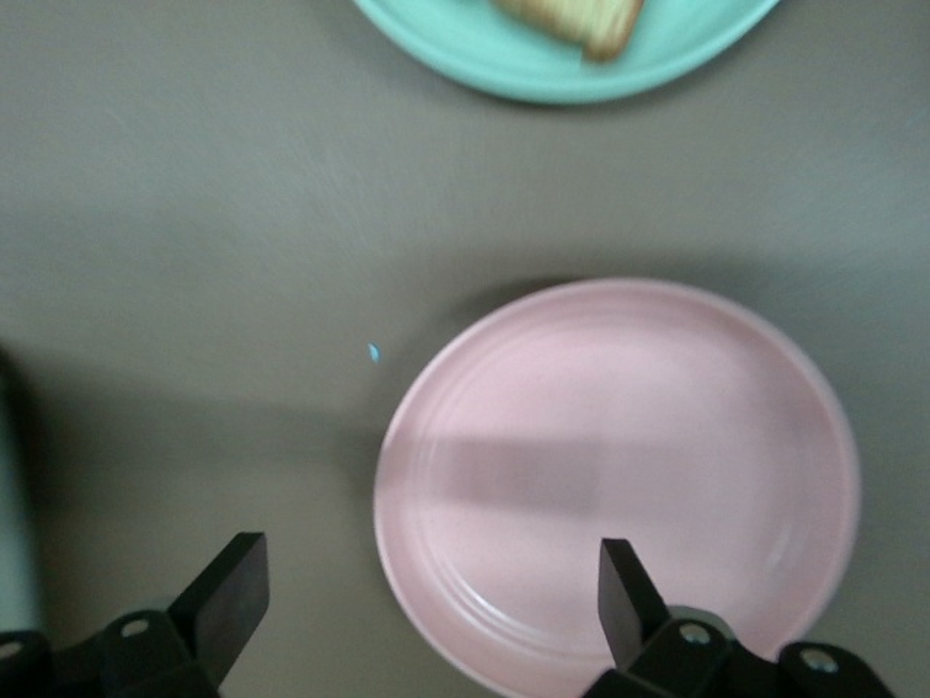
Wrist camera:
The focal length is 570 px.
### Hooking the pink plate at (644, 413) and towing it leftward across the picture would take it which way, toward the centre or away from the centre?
Toward the centre.

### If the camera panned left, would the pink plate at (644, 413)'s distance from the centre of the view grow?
Yes.

